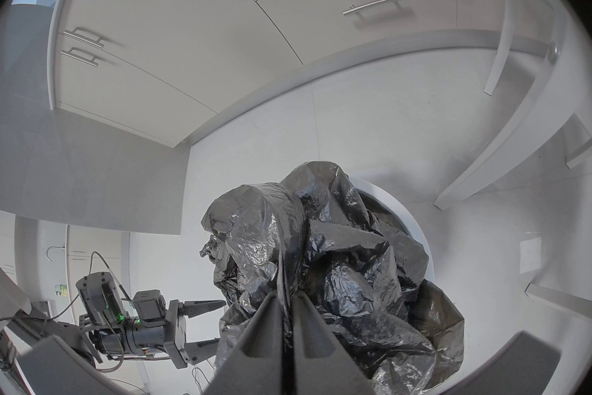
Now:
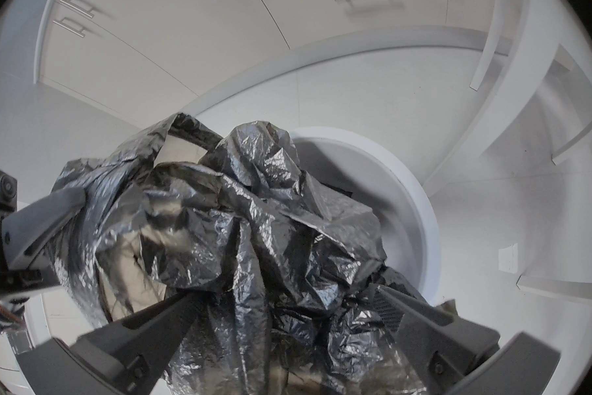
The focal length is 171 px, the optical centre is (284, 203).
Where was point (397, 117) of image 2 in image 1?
[411, 130]
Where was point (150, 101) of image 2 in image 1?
[170, 120]
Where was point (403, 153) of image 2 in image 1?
[418, 166]
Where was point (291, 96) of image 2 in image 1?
[307, 110]
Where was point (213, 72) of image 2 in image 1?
[230, 91]
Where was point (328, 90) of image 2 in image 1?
[343, 103]
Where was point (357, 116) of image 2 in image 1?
[372, 130]
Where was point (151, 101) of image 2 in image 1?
[172, 120]
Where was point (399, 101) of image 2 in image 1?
[413, 112]
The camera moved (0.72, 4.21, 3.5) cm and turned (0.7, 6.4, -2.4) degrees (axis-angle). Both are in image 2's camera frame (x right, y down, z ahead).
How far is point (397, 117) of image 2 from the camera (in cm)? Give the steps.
Match in image 1: (411, 130)
Lens distortion: too large to triangulate
Depth ~ 32.8 cm
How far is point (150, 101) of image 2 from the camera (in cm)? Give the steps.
Match in image 1: (170, 120)
Lens distortion: too large to triangulate
Depth ~ 48.9 cm
